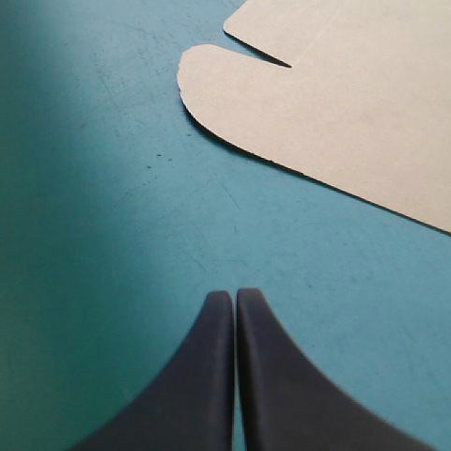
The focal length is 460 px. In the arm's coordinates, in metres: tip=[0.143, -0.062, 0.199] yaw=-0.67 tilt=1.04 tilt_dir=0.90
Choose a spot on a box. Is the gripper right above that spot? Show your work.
Box: at (401, 114)
Where the gripper would land: (234, 442)
Gap right in the image ~ 0.127 m
Gap up in the image ~ 0.212 m
Image right, in the arm's axes = (cos(yaw), sin(yaw)) = (cos(-0.67), sin(-0.67)) = (0.784, -0.621)
Image up, in the arm's axes = (-sin(yaw), cos(yaw)) = (0.621, 0.784)
Move = gap right * image right + gap up * image up = 0.127 * (0.784, -0.621) + 0.212 * (0.621, 0.784) = (0.231, 0.087) m
Goal = tip + move = (0.143, -0.062) + (0.231, 0.087) = (0.374, 0.025) m
Distance to move = sqrt(0.231**2 + 0.087**2) = 0.247 m
Lined up (within 0.02 m)? 0.247 >= 0.02, so no
